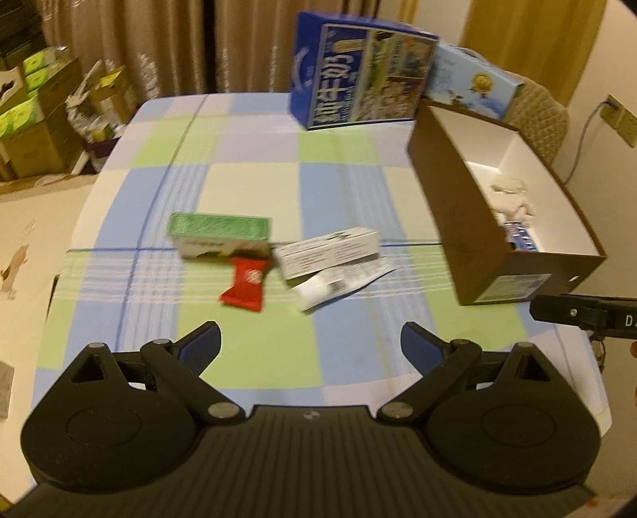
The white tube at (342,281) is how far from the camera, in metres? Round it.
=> 0.34
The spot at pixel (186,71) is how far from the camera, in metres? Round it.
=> 1.24
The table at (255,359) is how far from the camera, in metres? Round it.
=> 0.28
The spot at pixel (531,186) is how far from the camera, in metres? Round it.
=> 0.46
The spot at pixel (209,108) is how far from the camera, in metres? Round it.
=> 0.57
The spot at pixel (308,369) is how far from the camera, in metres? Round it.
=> 0.29
